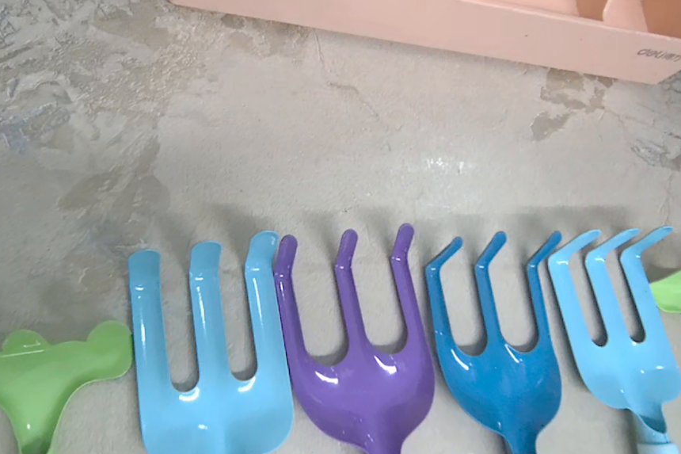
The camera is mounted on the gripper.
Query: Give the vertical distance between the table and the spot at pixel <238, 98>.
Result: roughly 0.000 meters
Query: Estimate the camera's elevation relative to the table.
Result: roughly 0.248 meters
